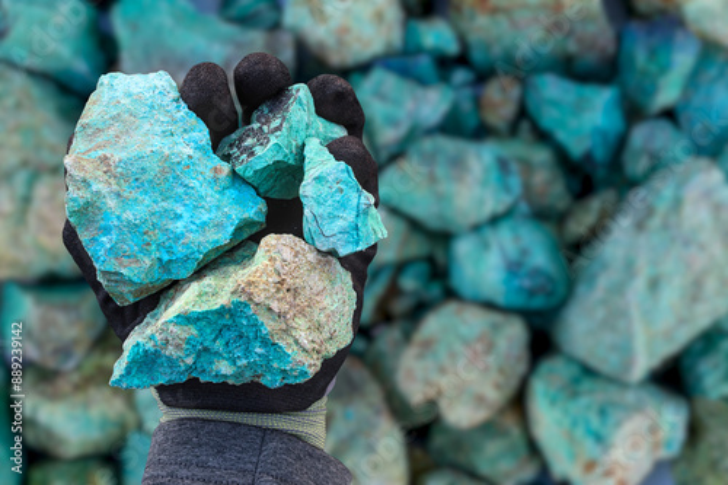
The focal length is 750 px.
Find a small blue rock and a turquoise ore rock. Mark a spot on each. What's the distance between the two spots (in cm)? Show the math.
Small blue rock: pixel (337, 206), depth ≈ 36.9 cm
Turquoise ore rock: pixel (245, 319), depth ≈ 35.9 cm
Offset across the image ≈ 7.0 cm
Depth offset = 36.9 - 35.9 = 1.0 cm
Distance = √(offset across the image² + depth offset²) = √(7.0² + 1.0²) = 7.1 cm
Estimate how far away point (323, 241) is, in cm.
37.3
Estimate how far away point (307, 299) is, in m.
0.37
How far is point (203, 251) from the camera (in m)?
0.38
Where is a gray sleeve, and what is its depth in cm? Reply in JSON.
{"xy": [236, 456], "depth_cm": 38.1}
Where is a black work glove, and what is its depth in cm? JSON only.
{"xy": [278, 220], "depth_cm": 41.8}
